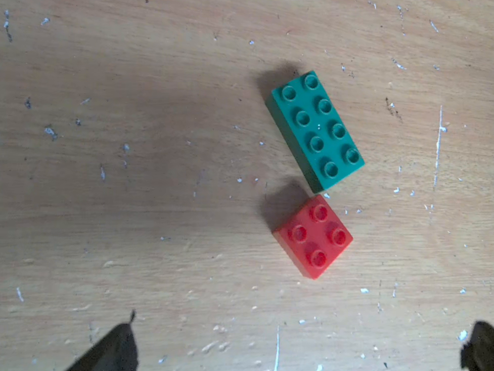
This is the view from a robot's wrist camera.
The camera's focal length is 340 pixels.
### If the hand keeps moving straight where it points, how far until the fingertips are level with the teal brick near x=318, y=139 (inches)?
4.8 inches

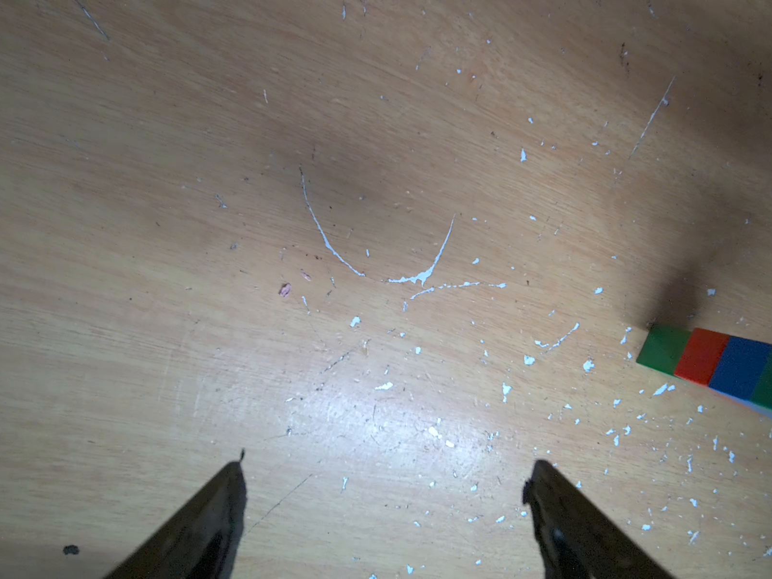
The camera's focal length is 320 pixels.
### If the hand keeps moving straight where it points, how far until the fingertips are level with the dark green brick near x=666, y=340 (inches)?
5.3 inches

